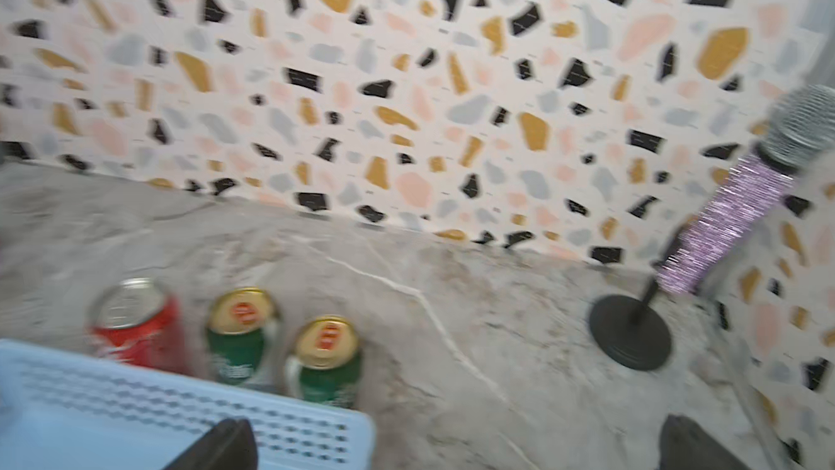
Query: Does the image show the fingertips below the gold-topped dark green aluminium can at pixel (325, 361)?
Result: Yes
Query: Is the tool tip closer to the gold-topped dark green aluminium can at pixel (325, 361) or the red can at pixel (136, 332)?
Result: The gold-topped dark green aluminium can
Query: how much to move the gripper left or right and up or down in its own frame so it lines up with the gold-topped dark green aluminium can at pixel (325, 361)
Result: 11.0 cm to the left, then 17.9 cm down
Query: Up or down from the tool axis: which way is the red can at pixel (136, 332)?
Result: Down
